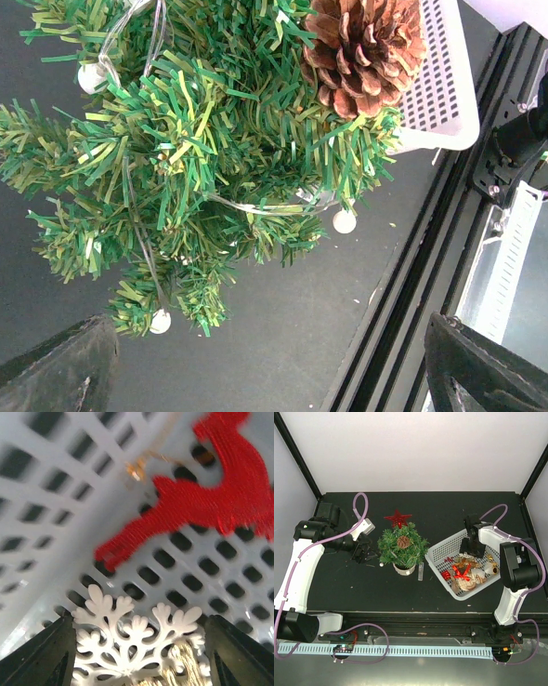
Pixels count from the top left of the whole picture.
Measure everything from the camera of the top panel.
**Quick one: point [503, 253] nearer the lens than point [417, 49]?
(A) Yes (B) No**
B

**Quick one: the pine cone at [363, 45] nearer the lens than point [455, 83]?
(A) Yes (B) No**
A

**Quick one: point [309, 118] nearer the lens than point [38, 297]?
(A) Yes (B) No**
A

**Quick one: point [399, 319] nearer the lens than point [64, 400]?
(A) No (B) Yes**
A

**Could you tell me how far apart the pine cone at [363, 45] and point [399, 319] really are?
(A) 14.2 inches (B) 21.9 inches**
A

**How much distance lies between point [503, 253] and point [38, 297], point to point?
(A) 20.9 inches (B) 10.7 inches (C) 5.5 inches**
A

